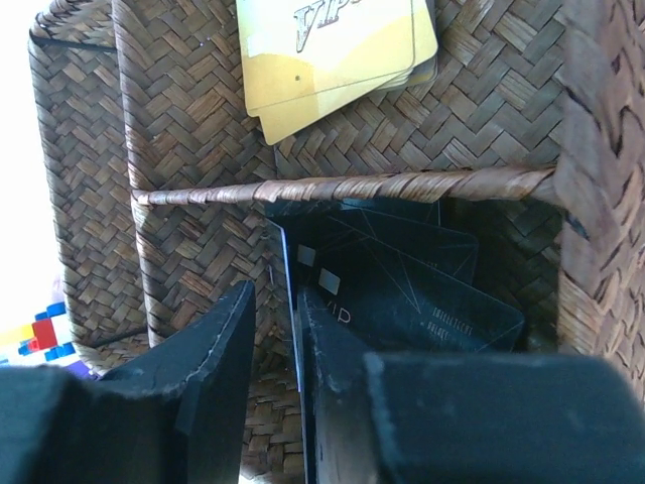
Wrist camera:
0.1m: is the spot at pixel [295, 28] farther than that from the camera? True or false?
=> True.
Is the woven tray seen at [354, 186] at a shallower depth than the spot at pixel [465, 57]? True or false?
=> True.
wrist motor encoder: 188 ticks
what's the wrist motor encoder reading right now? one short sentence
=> the wrist motor encoder reads 188 ticks.
What's the distance from my viewpoint to the spot at pixel [533, 464]? Round it.
=> 0.03m.
Camera distance of the spot at pixel [277, 348]? Round it.
=> 0.23m.
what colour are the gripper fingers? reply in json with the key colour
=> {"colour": "black"}
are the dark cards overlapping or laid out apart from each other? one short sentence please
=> the dark cards are overlapping.
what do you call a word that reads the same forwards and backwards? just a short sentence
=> it's called a palindrome.
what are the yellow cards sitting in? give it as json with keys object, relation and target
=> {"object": "yellow cards", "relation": "in", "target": "woven tray"}
